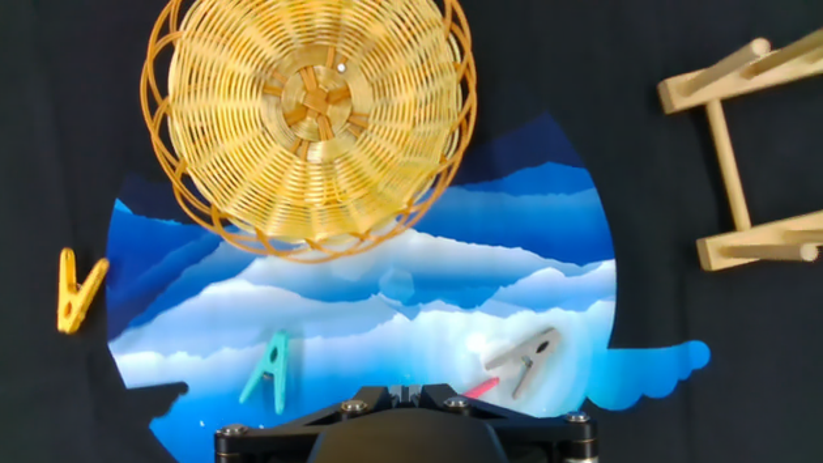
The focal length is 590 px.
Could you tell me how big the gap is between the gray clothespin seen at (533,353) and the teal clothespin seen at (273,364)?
14.0cm

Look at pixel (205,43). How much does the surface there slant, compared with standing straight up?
60°

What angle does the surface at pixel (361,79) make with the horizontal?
1°

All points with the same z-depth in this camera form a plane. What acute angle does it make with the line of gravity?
88°

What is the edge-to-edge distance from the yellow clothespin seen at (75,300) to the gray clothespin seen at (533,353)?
27.7cm

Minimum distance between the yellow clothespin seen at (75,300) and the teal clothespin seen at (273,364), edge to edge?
12.5cm

